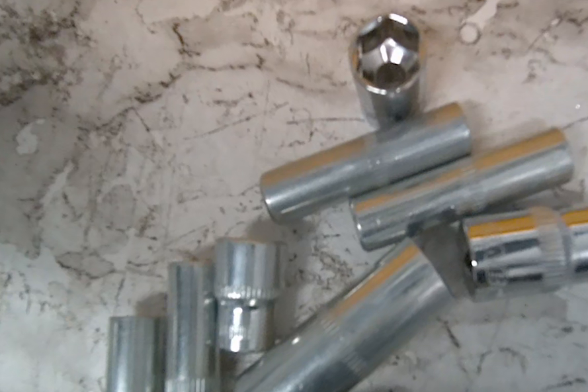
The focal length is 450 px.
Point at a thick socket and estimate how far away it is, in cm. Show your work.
Pixel: (510, 173)
Endpoints: (355, 226), (570, 151)
Size in the image = √((570 - 355)² + (226 - 151)²) = 228 px
Real size ≈ 4.9 cm
Distance from the camera = focal length · real size / size in the image = 450 · 4.9 / 228 = 9.7 cm
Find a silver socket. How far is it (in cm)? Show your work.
Pixel: (426, 140)
Endpoints: (264, 201), (467, 125)
Size in the image = √((467 - 264)² + (201 - 125)²) = 217 px
Real size ≈ 4.9 cm
Distance from the camera = focal length · real size / size in the image = 450 · 4.9 / 217 = 10.2 cm
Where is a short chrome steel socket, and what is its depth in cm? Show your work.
Pixel: (245, 261)
Endpoints: (249, 239), (249, 351)
Size in the image = 351 - 239 = 112 px
Real size ≈ 2.3 cm
Distance from the camera = focal length · real size / size in the image = 450 · 2.3 / 112 = 9.2 cm
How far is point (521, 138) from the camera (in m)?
0.105
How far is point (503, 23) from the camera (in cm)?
10.7
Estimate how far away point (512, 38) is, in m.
0.107
